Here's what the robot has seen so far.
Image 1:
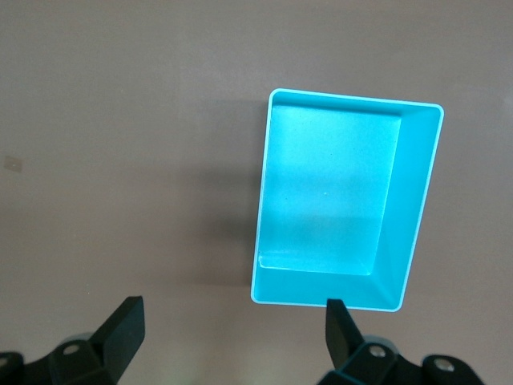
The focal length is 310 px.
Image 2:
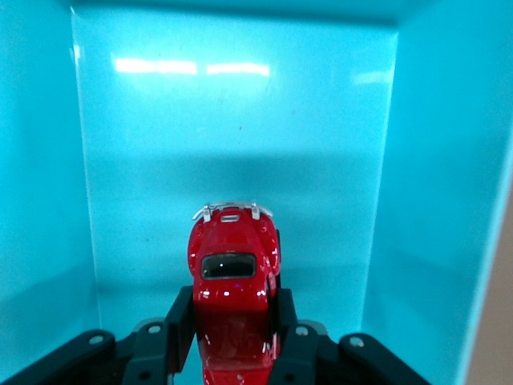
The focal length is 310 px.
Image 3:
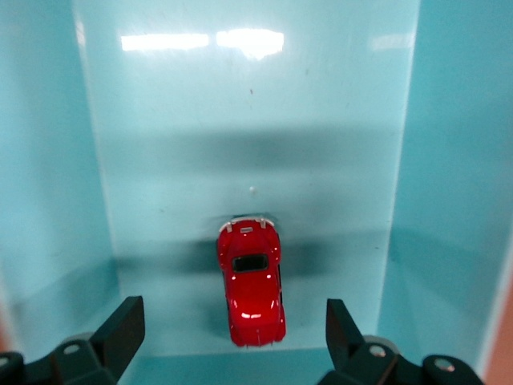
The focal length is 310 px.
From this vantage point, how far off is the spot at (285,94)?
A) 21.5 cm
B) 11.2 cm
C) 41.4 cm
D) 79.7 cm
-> A
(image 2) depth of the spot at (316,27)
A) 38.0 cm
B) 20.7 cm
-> B
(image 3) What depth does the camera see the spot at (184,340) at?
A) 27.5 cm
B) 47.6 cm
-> A
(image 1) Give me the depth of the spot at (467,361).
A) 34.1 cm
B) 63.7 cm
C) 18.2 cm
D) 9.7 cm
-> B
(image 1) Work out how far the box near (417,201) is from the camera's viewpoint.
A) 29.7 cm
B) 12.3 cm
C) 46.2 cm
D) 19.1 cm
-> C
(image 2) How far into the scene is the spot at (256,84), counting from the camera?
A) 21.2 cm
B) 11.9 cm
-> A
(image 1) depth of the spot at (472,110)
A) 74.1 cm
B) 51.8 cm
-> B
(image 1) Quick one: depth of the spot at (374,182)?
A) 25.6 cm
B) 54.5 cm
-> B
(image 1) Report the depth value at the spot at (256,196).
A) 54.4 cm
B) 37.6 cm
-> A
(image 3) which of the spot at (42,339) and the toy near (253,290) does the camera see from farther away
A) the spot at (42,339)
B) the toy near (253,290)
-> B
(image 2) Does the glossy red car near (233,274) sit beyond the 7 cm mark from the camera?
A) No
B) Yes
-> B
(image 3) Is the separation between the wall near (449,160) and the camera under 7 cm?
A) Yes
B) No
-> B
